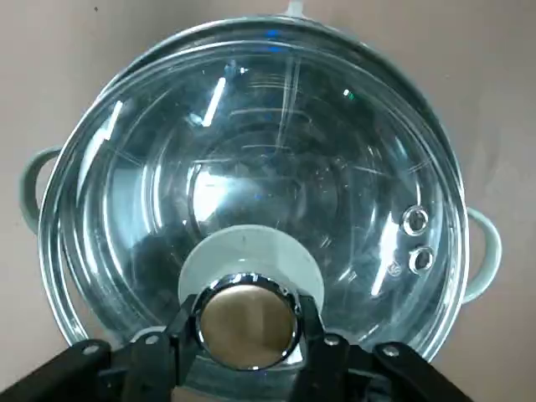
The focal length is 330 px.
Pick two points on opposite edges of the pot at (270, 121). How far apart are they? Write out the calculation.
Actual size ≈ 26.6 cm
Edges: (22, 173), (463, 192)
Apparent size = sqrt((463 - 22)^2 + (192 - 173)^2) = 441 px
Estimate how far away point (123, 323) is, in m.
0.21
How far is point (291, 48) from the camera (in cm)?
18.1
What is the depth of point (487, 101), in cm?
29.9
